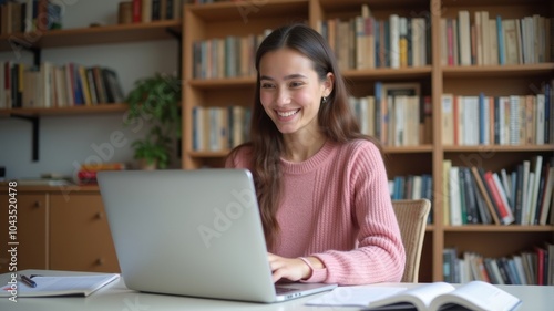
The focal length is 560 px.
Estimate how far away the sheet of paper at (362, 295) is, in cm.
94.3
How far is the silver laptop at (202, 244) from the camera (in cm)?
89.9
